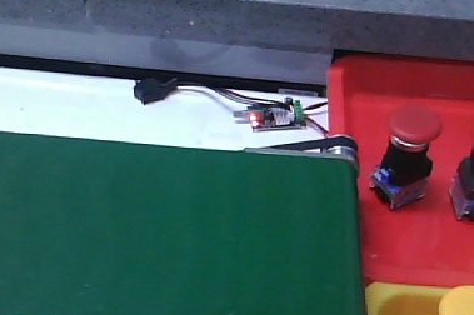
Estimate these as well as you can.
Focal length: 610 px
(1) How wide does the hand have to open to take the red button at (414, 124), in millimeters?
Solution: 35 millimeters.
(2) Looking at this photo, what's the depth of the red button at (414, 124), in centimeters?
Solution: 43 centimeters.
